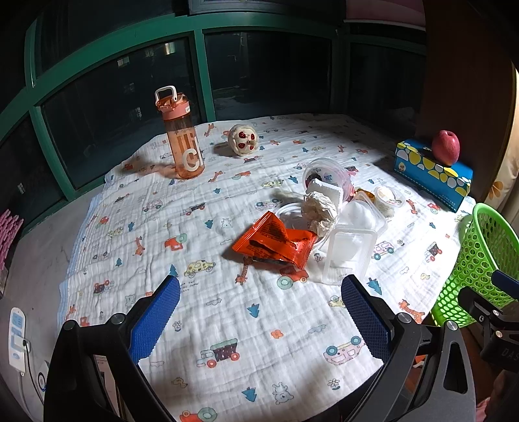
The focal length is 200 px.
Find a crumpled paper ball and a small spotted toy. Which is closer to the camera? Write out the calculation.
Crumpled paper ball: pixel (319, 211), depth ~ 28.0 cm
Small spotted toy: pixel (243, 140), depth ~ 49.5 cm
Depths: 28.0 < 49.5
Closer: crumpled paper ball
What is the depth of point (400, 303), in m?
0.207
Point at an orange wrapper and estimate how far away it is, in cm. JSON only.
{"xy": [276, 242], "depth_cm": 26.8}
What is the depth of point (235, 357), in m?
0.192
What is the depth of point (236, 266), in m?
0.287
